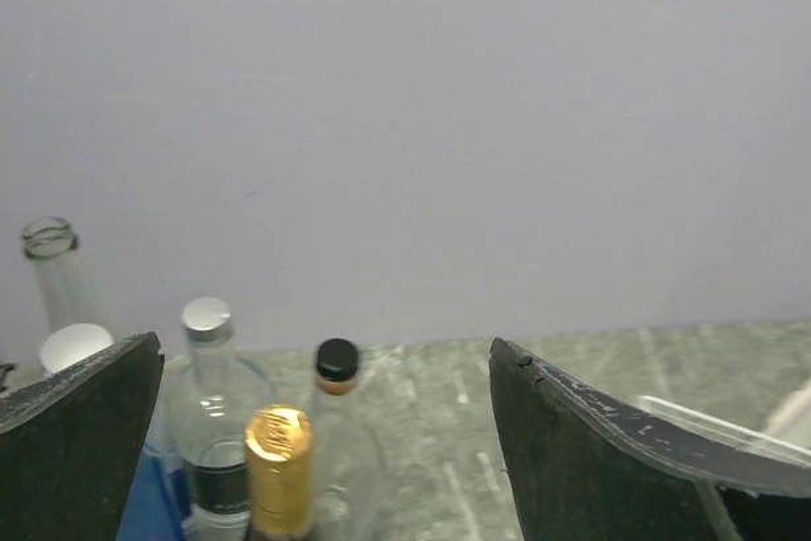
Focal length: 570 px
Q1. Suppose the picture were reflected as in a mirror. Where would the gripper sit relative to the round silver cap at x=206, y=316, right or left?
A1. left

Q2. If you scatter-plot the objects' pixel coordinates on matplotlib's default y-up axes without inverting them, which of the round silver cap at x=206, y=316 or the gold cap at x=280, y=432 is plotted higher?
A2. the gold cap

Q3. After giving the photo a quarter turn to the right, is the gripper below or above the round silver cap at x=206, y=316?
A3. below

